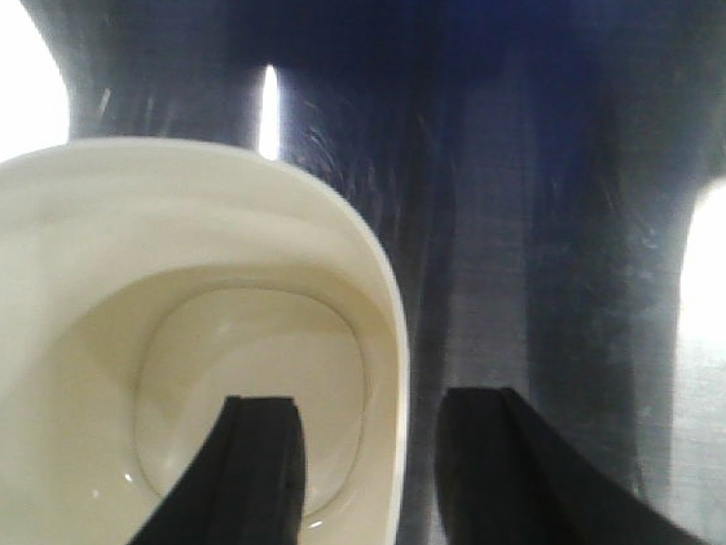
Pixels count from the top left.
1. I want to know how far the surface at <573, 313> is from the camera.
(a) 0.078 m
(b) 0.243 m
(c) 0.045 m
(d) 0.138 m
b
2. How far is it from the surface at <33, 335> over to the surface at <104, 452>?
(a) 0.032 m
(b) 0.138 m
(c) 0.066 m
c
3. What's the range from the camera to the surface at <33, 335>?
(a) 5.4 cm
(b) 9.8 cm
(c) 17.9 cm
c
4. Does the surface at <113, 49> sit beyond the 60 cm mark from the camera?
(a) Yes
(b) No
b
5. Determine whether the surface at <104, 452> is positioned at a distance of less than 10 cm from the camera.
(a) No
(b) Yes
a
